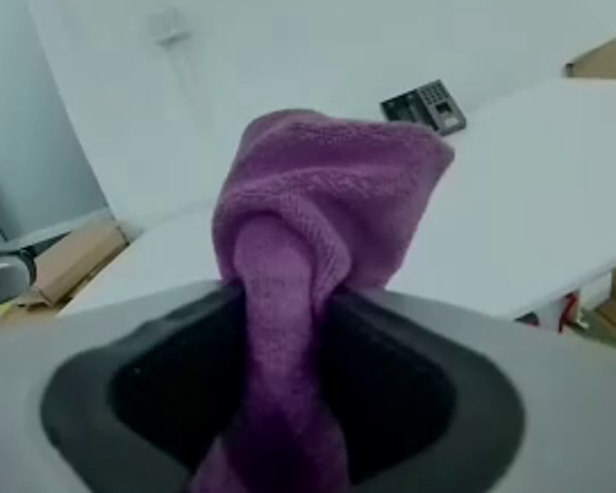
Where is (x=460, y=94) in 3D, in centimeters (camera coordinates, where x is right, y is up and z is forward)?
(44.7, 40.4, 87.6)

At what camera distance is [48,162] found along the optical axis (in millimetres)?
1196

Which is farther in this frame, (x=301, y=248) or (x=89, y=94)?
(x=89, y=94)

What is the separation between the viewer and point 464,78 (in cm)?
85.5

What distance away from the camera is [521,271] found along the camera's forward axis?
325mm

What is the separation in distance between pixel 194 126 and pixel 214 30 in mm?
267

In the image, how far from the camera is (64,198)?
1.270 metres

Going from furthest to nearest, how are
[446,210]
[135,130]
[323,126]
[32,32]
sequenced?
1. [32,32]
2. [135,130]
3. [446,210]
4. [323,126]

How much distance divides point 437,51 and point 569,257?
75.0 cm

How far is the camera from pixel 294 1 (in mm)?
717

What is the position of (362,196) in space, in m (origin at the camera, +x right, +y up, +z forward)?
(0.017, 0.015, 0.107)

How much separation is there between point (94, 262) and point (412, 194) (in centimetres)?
91.2

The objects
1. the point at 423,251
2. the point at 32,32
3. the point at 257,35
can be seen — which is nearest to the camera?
the point at 423,251

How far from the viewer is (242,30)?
2.438 feet

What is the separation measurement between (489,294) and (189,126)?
0.807 m

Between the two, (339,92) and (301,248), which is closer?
(301,248)

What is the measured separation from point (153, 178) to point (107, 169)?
0.453 feet

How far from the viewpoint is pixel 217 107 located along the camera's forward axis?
32.87 inches

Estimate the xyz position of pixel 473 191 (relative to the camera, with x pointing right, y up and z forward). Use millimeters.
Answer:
(241, 67, 480)

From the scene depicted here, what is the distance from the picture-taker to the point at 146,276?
684 millimetres

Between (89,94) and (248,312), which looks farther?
(89,94)

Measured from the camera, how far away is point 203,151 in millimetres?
886

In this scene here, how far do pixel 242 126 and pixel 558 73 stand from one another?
3.287 ft
